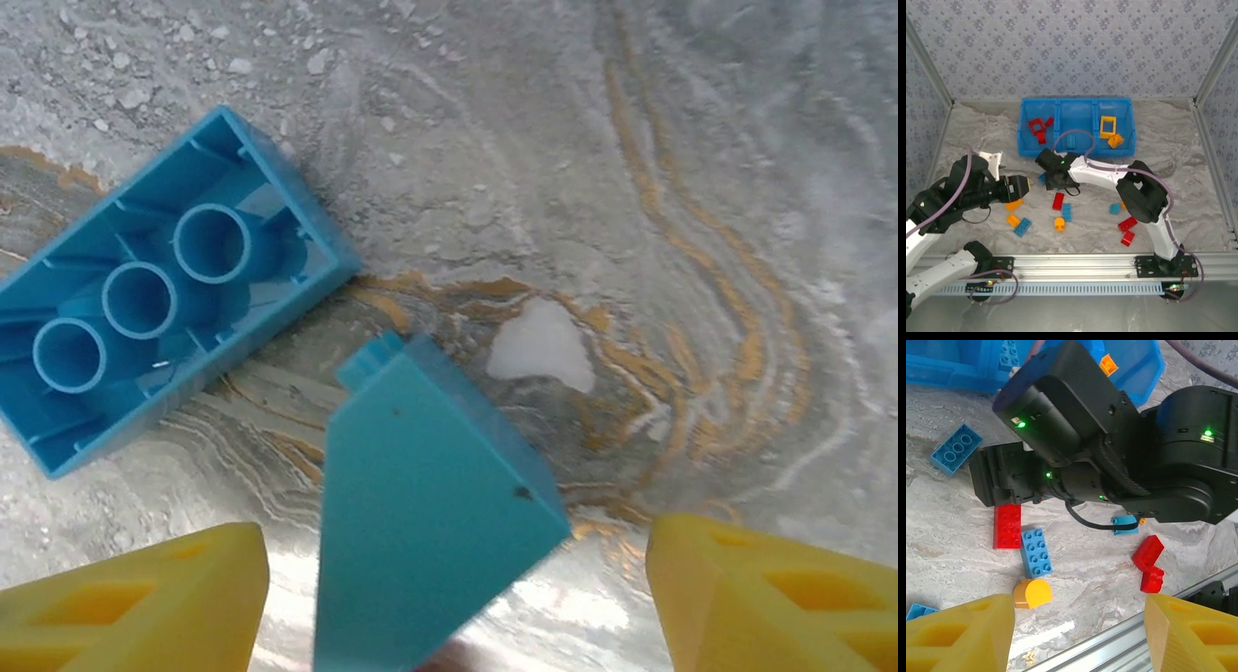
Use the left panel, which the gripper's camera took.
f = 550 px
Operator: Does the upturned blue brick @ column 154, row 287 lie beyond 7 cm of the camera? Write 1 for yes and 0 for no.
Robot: 1
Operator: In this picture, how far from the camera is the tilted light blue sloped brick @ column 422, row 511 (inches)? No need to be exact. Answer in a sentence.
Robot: Looking through the camera, the tilted light blue sloped brick @ column 422, row 511 is about 3 in away.
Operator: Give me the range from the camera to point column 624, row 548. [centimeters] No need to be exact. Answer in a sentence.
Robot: Point column 624, row 548 lies at roughly 11 cm from the camera.
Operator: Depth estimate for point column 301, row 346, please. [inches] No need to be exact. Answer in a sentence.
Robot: Along the camera's viewing axis, point column 301, row 346 is 4 in out.
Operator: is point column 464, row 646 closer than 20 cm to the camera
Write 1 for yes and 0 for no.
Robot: 1
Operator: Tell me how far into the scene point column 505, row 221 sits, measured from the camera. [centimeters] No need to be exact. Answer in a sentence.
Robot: Point column 505, row 221 sits 11 cm from the camera.
